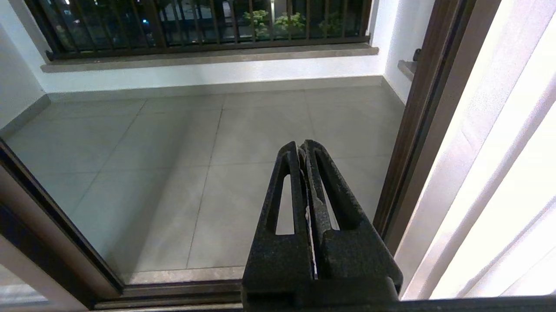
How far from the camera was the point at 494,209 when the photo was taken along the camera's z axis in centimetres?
36.6

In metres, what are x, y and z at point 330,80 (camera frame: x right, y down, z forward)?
(0.407, -0.599, 2.123)

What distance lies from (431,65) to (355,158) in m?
1.101

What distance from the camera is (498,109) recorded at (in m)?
0.321

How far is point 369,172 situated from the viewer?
1.388 m

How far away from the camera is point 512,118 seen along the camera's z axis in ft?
1.018

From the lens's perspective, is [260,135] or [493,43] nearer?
[493,43]

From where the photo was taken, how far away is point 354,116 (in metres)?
1.733

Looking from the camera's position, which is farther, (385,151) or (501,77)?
(385,151)

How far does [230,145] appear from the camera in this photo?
1.586 meters

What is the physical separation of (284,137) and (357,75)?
926 millimetres

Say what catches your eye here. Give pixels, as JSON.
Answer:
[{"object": "floor track", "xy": [173, 294]}]

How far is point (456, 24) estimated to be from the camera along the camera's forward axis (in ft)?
1.124

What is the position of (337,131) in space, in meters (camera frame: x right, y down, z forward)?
(0.356, -0.161, 1.646)

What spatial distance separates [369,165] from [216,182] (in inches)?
31.06

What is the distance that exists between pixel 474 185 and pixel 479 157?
44 millimetres

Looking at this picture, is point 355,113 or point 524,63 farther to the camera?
point 355,113

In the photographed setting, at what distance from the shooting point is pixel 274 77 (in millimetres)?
2127
